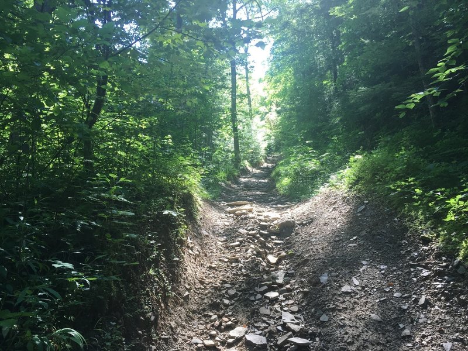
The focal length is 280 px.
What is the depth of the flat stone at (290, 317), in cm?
415.2
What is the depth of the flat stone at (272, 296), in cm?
474.0
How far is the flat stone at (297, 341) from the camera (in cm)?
365.4
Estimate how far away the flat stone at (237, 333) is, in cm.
406.2
